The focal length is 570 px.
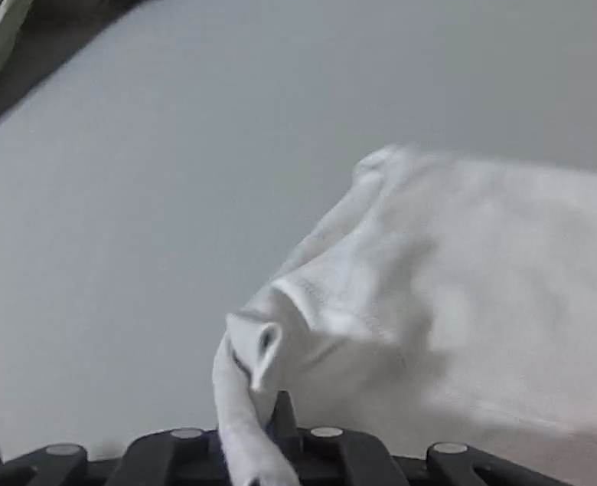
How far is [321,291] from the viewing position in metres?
0.234

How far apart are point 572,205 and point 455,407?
0.134 metres

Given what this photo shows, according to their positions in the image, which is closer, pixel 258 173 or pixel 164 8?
pixel 258 173

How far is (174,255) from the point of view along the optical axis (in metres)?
0.293

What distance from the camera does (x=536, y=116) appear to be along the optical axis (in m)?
0.317

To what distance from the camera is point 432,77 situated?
1.198ft

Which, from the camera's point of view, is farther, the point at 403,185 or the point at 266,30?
the point at 266,30

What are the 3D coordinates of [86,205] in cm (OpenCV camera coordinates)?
(-13.3, -2.5, 34.6)

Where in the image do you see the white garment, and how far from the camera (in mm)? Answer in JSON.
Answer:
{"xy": [541, 280], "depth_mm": 230}

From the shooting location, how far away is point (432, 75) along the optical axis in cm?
36.6

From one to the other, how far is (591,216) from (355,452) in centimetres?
21.7

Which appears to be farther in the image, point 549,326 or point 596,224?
point 596,224

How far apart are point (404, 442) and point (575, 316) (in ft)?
0.314

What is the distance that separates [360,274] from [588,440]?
115 millimetres

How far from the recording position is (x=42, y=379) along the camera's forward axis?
250 mm

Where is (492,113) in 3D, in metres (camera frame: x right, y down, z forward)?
(0.117, -0.078, 0.327)

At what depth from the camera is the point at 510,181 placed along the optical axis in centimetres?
28.3

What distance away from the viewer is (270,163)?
1.094 feet
